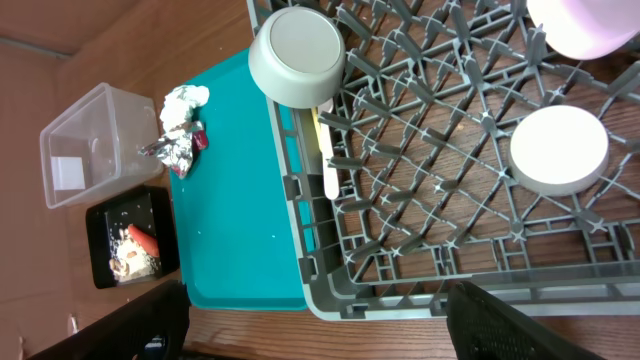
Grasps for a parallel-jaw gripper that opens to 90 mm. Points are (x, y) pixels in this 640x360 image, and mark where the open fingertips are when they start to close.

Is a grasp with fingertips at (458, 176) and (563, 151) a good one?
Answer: No

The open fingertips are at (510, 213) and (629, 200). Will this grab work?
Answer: No

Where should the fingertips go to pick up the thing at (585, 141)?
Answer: [[512, 116], [600, 195]]

